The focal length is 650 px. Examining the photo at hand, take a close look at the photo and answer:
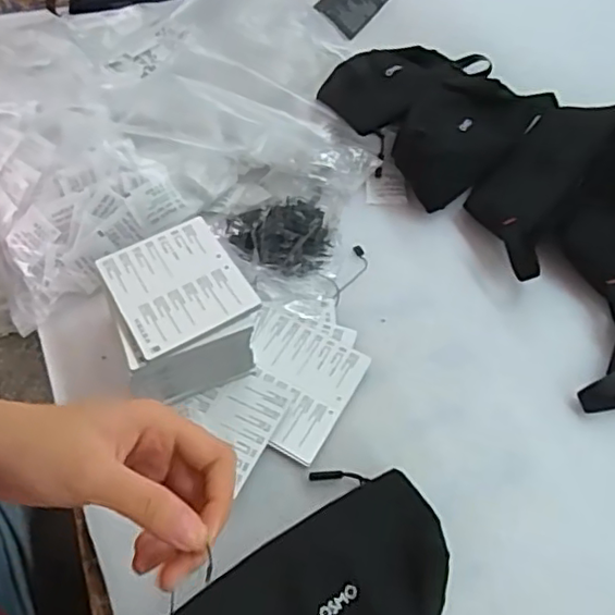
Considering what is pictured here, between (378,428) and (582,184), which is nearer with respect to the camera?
(378,428)

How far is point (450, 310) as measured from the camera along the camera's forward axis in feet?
1.851

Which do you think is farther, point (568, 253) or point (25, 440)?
point (568, 253)

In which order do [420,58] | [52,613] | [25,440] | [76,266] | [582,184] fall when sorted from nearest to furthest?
[25,440] < [52,613] < [76,266] < [582,184] < [420,58]

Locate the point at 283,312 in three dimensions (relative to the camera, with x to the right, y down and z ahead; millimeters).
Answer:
(-21, 3, 546)

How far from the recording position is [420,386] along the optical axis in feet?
1.731

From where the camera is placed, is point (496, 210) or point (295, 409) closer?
point (295, 409)

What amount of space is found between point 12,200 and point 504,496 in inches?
18.06

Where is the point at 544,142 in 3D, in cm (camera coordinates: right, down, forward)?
(23.2, -16.4, 62.9)

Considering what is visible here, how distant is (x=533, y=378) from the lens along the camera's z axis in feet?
1.759

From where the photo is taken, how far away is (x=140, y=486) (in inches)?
11.62

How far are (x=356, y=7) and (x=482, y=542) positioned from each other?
0.608 meters

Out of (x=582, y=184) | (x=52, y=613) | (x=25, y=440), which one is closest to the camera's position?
(x=25, y=440)

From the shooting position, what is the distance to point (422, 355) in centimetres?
54.2

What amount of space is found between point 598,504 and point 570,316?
0.154 meters

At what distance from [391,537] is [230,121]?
370 mm

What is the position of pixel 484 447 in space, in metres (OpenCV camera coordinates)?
(0.131, 0.102, 0.502)

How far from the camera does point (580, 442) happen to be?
1.670 ft

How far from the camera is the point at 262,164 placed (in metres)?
0.602

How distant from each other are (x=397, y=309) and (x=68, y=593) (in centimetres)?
33.6

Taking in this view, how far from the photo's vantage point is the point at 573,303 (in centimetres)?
56.5

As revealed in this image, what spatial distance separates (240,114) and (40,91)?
0.628 feet

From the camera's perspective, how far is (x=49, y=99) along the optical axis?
0.576m
